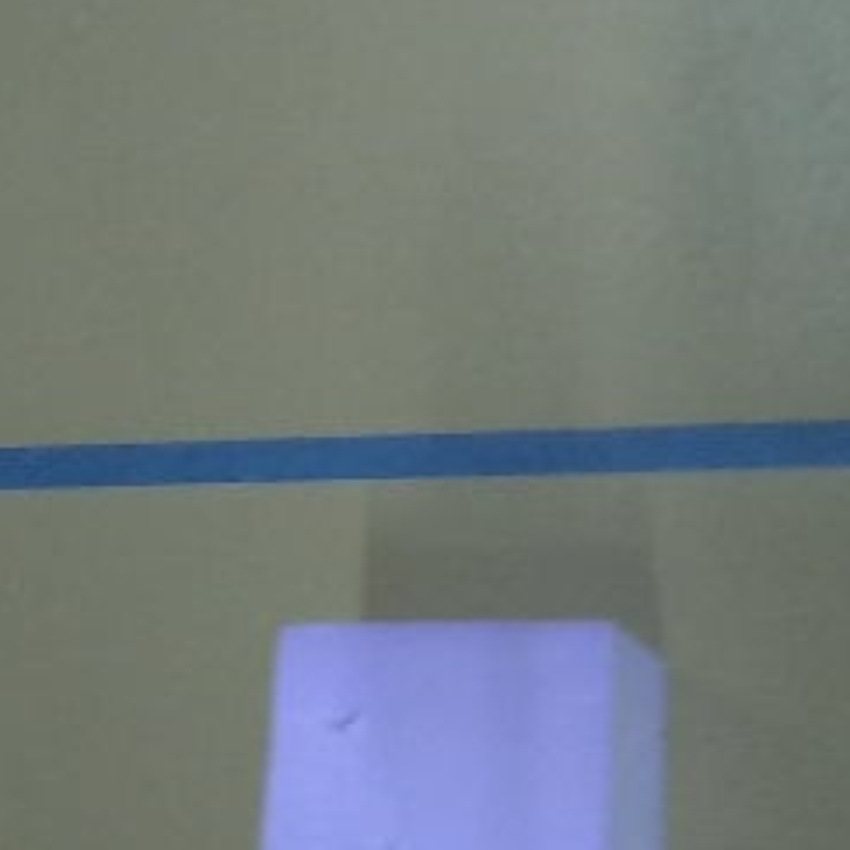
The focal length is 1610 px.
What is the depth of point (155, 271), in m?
0.378
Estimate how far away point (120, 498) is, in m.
0.367
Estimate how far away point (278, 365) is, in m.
0.368
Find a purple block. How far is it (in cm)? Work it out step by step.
Location: (466, 771)
Endpoints: (266, 797), (658, 804)
Span in pixels = sqrt((658 - 266)^2 + (804 - 797)^2) = 392 px
Real span ≈ 7.3 cm
Distance from the camera = focal length * real span / span in pixels = 1610 * 7.3 / 392 = 30.0 cm
